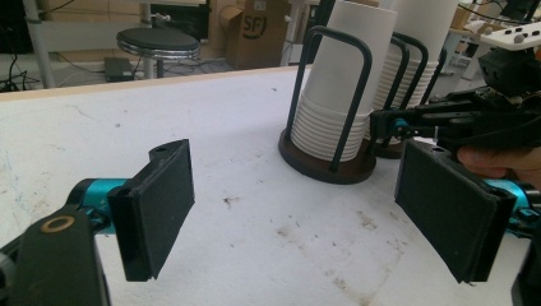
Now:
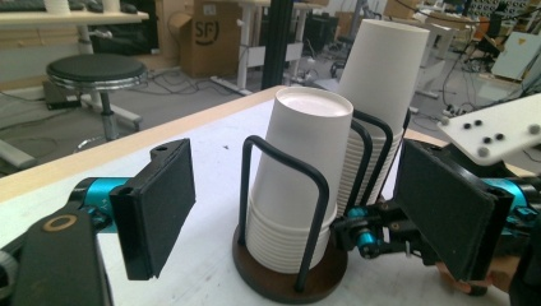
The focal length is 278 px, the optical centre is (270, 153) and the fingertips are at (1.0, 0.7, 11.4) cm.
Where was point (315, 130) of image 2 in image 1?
[366, 19]
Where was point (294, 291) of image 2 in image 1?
[328, 170]
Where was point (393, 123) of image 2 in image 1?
[430, 46]
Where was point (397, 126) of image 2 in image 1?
[433, 54]
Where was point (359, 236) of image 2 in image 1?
[394, 122]
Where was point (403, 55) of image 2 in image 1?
out of view
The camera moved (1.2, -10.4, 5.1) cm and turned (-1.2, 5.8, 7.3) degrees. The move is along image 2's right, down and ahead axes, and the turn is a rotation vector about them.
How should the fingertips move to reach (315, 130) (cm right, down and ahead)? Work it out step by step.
Same point in image 1: (366, 19)
Lens distortion: small
Corrected for the turn = (366, 19) rotated by (1.2, -5.8, -7.3) degrees = (319, 6)
Disparity in y = 6 - 130 = -124 px
Pixels from centre = 6 - 153 = -147 px
Depth = (focal length · move down - pixels from centre · move ahead) / disparity = (278 · (-10.4) - (-147) · 5.1) / (-124) = (-2891.2 - (-749.7)) / (-124) = -2141.5 / (-124) = 17.3 cm
Right of the camera = (x - centre x) · depth / focal length = (315 - 270) · 17.3 / 278 = 2.8 cm
Down from the camera = (y - centre y) · depth / focal length = (130 - 153) · 17.3 / 278 = -1.4 cm
From the fingertips = (right, down, depth) - fingertips = (2.8, -1.4, 17.3) - (1.0, 0.7, 11.4) = (1.8, -2.1, 5.9) cm
Between the fingers? no
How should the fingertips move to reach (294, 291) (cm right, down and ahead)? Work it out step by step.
Same point in image 1: (328, 170)
Lens distortion: small
Corrected for the turn = (328, 170) rotated by (1.2, -5.8, -7.3) degrees = (300, 158)
Disparity in y = 158 - 291 = -133 px
Pixels from centre = 158 - 153 = 5 px
Depth = (focal length · move down - pixels from centre · move ahead) / disparity = (278 · (-10.4) - 5 · 5.1) / (-133) = (-2891.2 - 25.5) / (-133) = -2916.7 / (-133) = 21.9 cm
Right of the camera = (x - centre x) · depth / focal length = (294 - 270) · 21.9 / 278 = 1.9 cm
Down from the camera = (y - centre y) · depth / focal length = (291 - 153) · 21.9 / 278 = 10.9 cm
From the fingertips = (right, down, depth) - fingertips = (1.9, 10.9, 21.9) - (1.0, 0.7, 11.4) = (0.9, 10.2, 10.5) cm
Between the fingers? no
